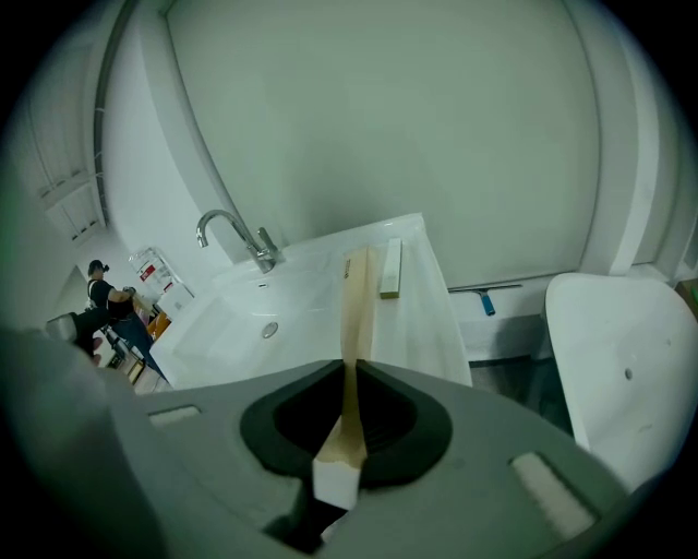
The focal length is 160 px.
Relative to the camera, the point at (341, 173) sits at a depth of 478 mm.
Relative to the camera, the point at (273, 366) sits at a depth of 405 mm.
The camera is separated from the point at (339, 210) by 561 mm.
In this image, the depth of the point at (462, 203) is roughly 437 mm.
The photo places the point at (394, 354) at a depth of 188 mm.
